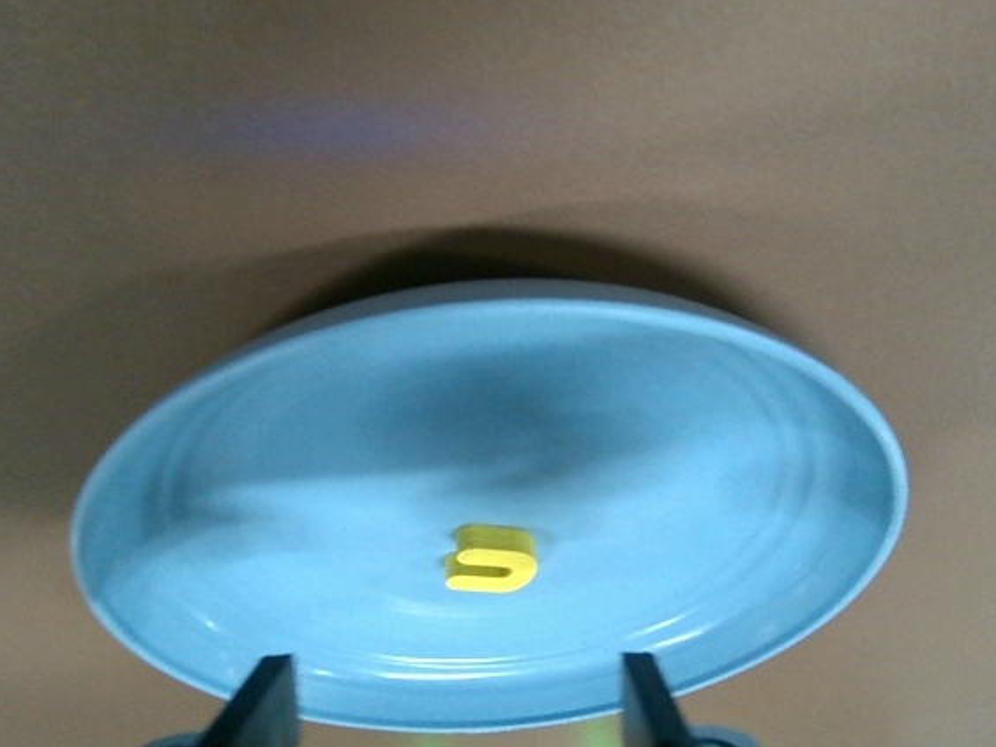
> Someone wants to drag the plate at [643, 440] to the letter. Do they drag it right or left in the picture?
left
> In the photo, which way is toward the letter for the gripper, vertically speaking?
up
> Within the camera frame, is the plate at [643, 440] situated up or down from the letter?
up
